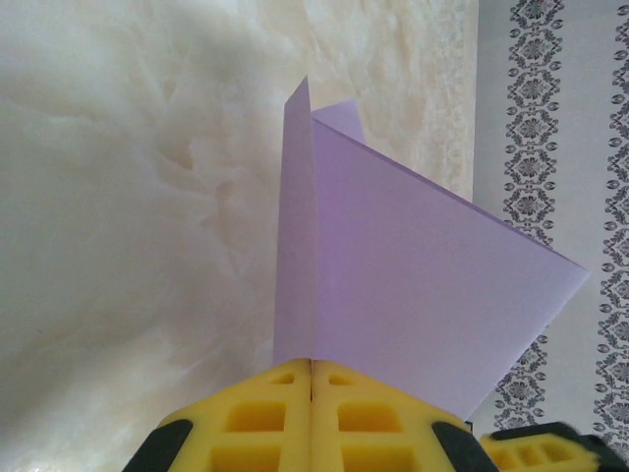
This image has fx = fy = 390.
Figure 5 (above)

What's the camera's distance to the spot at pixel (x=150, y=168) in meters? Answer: The estimated depth of the spot at pixel (x=150, y=168) from the camera is 0.105 meters.
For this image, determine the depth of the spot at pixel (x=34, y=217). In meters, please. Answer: The scene depth at the spot at pixel (x=34, y=217) is 0.081 meters.
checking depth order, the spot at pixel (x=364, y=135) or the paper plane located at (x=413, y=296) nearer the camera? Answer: Looking at the spot at pixel (x=364, y=135) and the paper plane located at (x=413, y=296), the camera sits closer to the paper plane located at (x=413, y=296).
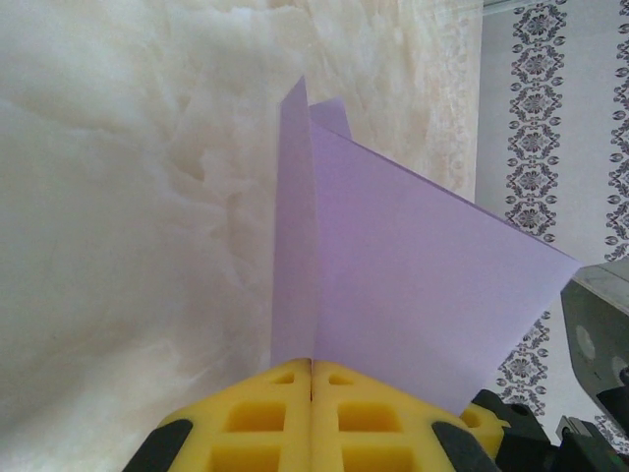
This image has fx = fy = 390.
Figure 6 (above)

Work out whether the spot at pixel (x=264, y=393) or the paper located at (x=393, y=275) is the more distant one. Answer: Looking at the spot at pixel (x=264, y=393) and the paper located at (x=393, y=275), the one further back is the paper located at (x=393, y=275).
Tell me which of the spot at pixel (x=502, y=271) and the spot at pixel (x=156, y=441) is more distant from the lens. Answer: Of the two, the spot at pixel (x=502, y=271) and the spot at pixel (x=156, y=441), the farther is the spot at pixel (x=502, y=271).
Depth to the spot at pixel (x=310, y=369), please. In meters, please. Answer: Judging by eye, the spot at pixel (x=310, y=369) is 0.085 meters from the camera.
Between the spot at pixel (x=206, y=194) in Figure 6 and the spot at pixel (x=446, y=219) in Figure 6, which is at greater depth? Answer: Of the pair the spot at pixel (x=206, y=194) in Figure 6 and the spot at pixel (x=446, y=219) in Figure 6, the one farther out is the spot at pixel (x=206, y=194) in Figure 6.
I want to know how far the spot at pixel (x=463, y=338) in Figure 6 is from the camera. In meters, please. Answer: The estimated depth of the spot at pixel (x=463, y=338) in Figure 6 from the camera is 0.103 meters.
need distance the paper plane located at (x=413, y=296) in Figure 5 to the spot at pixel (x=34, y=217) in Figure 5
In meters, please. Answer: The distance separating the paper plane located at (x=413, y=296) in Figure 5 and the spot at pixel (x=34, y=217) in Figure 5 is roughly 0.089 meters.
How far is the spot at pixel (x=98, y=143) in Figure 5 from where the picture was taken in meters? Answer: Along the camera's viewing axis, the spot at pixel (x=98, y=143) in Figure 5 is 0.092 meters out.
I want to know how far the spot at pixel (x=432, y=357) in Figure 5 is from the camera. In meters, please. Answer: The spot at pixel (x=432, y=357) in Figure 5 appears at a camera distance of 0.103 meters.
